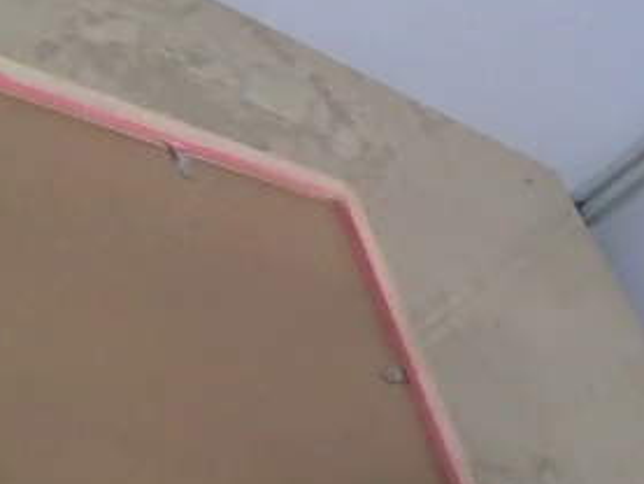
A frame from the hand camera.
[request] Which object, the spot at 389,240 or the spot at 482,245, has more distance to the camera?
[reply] The spot at 482,245.
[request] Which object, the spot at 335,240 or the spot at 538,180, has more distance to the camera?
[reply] The spot at 538,180.
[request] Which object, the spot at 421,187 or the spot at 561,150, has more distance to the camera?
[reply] The spot at 561,150.
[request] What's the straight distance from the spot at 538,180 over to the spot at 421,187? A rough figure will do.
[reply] 22 centimetres.
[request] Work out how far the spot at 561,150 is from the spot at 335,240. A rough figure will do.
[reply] 42 centimetres.
